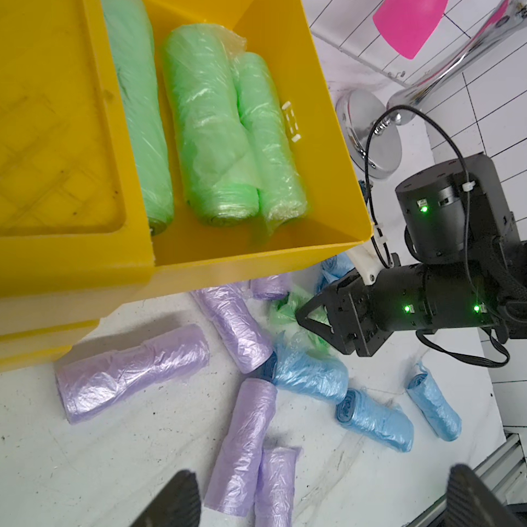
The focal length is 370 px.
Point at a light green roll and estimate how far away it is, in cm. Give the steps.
Pixel: (283, 198)
Opposite edges: (250, 52), (287, 220)
Apparent span = √((287 − 250)² + (220 − 52)²) = 172 px
True span ≈ 10.5 cm
Depth = focal length × true span / apparent span = 370 × 10.5 / 172 = 22.6 cm
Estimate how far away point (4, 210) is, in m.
0.099
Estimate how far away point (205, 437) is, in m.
0.336
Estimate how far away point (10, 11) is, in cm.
11.3
